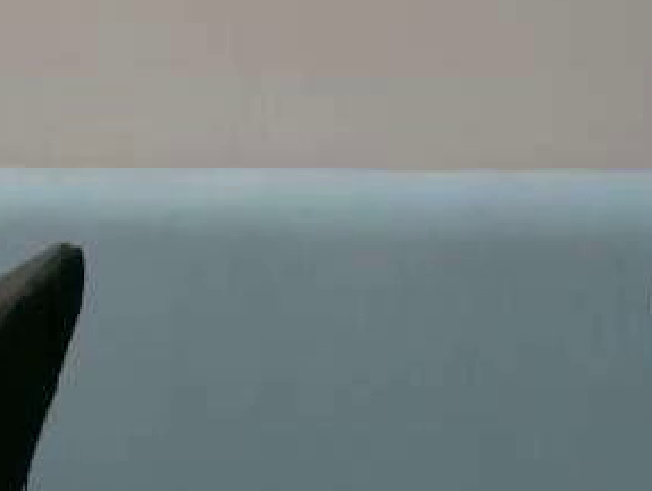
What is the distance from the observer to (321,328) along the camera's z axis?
75.7cm

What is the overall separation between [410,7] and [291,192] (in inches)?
7.61

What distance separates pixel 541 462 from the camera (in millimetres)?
707

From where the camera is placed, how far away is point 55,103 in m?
0.937

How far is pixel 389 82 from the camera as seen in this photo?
804 millimetres

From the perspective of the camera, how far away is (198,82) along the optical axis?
0.873 meters

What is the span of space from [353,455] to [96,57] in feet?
1.585

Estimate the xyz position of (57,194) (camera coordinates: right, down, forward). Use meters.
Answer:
(-0.313, -0.044, 0.852)

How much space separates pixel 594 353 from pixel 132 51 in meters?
0.583

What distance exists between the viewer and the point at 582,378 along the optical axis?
0.684m

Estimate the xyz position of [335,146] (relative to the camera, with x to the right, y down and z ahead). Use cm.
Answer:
(1.0, -8.3, 83.3)

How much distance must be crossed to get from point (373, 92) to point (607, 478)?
379mm

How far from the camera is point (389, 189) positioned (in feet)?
2.412

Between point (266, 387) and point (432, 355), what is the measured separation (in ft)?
0.595

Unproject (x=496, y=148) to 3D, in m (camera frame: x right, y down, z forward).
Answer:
(0.179, -0.076, 0.782)

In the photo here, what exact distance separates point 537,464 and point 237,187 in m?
0.371

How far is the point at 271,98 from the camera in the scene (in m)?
0.848

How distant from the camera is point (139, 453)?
84.7 centimetres
